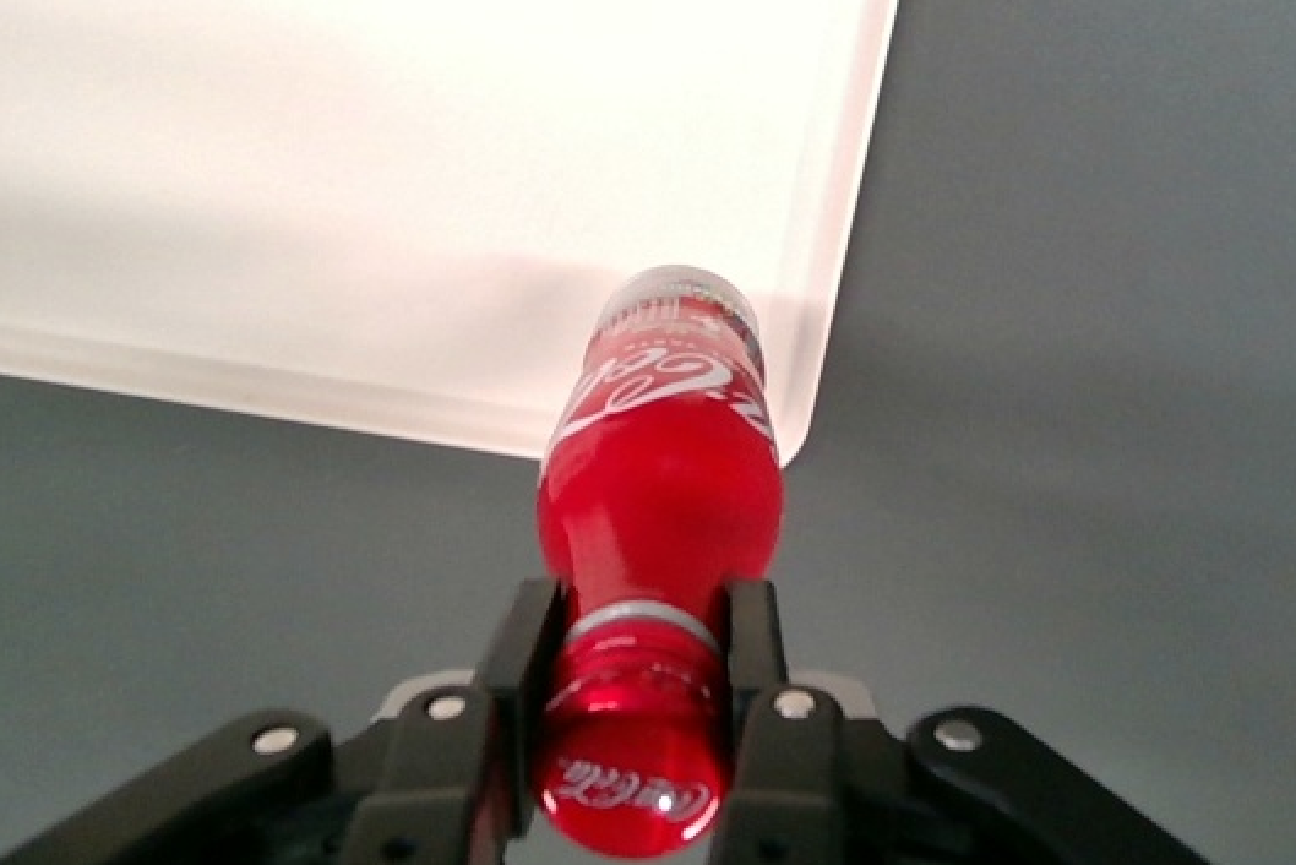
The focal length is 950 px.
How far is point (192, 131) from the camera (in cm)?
37.4
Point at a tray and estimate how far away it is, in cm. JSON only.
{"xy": [339, 64], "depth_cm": 36.7}
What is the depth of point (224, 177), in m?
0.379
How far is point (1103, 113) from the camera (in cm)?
37.3
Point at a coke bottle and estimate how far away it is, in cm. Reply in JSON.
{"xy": [660, 457], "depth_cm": 17.6}
